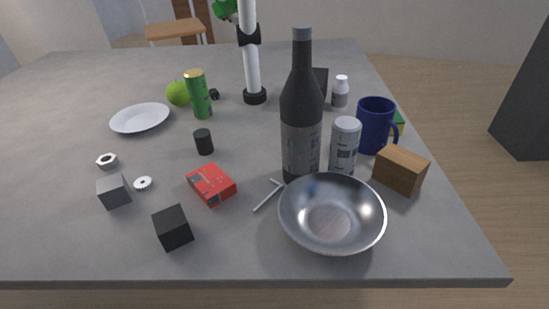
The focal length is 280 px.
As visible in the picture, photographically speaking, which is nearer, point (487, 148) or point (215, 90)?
point (215, 90)

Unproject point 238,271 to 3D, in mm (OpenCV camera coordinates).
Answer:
(-57, 183, 433)

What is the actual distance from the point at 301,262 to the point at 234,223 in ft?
0.46

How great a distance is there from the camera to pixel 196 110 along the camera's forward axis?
30.00 inches

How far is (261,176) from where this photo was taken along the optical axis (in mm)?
596

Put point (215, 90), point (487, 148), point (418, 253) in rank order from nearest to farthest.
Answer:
point (418, 253), point (215, 90), point (487, 148)

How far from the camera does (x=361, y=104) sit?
2.038 feet

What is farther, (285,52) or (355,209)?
(285,52)

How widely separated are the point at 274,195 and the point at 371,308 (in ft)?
2.23

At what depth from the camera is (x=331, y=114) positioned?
0.78 m

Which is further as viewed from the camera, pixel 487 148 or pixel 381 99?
pixel 487 148

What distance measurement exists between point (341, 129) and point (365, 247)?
199 millimetres

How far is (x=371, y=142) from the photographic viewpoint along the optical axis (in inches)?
23.91

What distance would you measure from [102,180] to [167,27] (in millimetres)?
2001

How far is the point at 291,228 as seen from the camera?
46.4cm

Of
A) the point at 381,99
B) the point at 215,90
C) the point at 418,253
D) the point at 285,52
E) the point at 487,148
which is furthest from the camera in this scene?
the point at 487,148

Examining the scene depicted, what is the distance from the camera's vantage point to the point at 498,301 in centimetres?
94.0

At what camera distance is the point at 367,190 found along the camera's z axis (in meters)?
0.50

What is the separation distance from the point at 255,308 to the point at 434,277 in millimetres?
724

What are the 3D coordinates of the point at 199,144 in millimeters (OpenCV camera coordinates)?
(-174, -22, 640)

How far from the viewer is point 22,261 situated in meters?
0.47

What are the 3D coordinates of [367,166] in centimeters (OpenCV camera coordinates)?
(20.4, 2.6, 60.3)

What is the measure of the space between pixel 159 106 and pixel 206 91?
185mm
